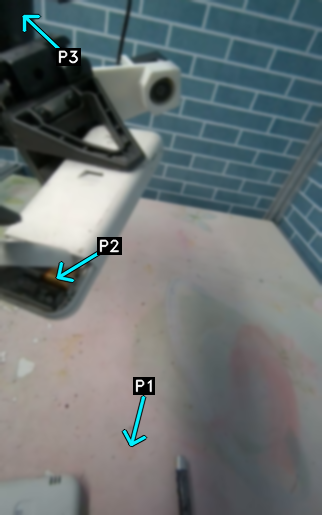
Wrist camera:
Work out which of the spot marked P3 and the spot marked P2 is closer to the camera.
The spot marked P2.
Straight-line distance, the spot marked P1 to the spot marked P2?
8.4in.
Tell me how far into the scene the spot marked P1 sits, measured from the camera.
9.2in.
